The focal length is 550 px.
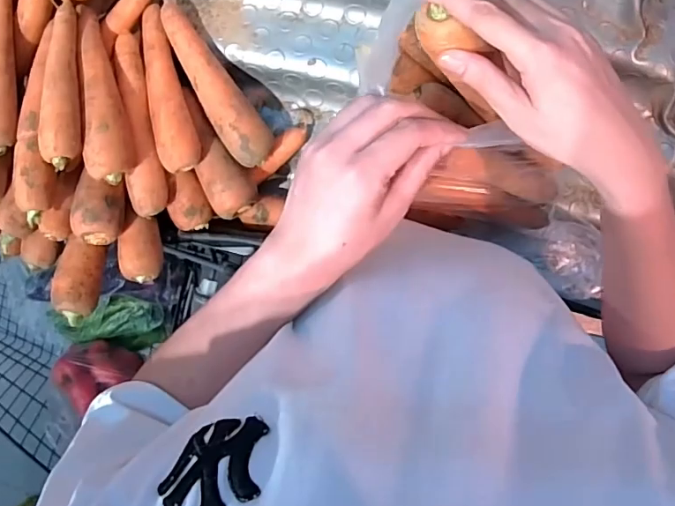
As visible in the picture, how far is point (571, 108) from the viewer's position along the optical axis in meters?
0.275

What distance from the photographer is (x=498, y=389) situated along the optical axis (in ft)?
0.929

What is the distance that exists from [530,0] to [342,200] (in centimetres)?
17.2

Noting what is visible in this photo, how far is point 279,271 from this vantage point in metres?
0.347

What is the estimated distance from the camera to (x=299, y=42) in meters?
0.532

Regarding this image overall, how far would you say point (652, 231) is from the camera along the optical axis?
302 mm

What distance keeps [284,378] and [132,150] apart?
0.323 metres

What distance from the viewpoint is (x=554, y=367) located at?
30.4cm

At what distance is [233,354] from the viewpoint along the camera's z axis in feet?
1.213

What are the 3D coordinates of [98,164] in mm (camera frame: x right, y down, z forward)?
(-226, -84, 471)

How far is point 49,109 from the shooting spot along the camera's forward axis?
17.32 inches

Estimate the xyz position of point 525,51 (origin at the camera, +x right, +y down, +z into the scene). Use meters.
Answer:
(0.099, -0.112, 0.270)

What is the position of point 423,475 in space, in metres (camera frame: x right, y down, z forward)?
(0.037, 0.099, 0.227)

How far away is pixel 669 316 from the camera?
0.334 m

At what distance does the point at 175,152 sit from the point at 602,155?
1.271ft

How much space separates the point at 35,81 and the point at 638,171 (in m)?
0.534
